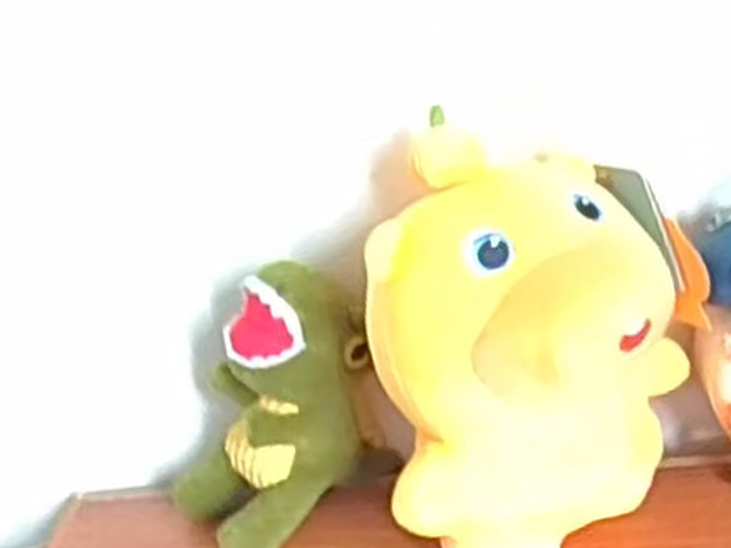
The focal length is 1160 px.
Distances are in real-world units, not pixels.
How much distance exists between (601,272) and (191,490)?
239mm

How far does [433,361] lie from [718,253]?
0.475 feet

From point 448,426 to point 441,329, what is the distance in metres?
0.039

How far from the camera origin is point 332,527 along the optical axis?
0.529 m

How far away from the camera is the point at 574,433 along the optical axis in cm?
42.9

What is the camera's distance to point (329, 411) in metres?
0.519

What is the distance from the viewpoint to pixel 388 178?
1.673 ft

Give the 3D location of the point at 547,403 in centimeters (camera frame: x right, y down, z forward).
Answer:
(6.6, 4.7, 41.7)

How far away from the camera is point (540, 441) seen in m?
0.425

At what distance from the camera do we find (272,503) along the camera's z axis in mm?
520

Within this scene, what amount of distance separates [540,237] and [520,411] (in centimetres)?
6.5

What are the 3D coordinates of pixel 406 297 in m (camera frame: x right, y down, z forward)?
(0.015, 0.009, 0.429)

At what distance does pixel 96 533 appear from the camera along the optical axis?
563mm

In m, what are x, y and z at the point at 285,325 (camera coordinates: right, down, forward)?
(-0.033, 0.022, 0.486)

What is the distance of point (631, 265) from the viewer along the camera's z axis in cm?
43.1

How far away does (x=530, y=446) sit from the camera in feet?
1.396
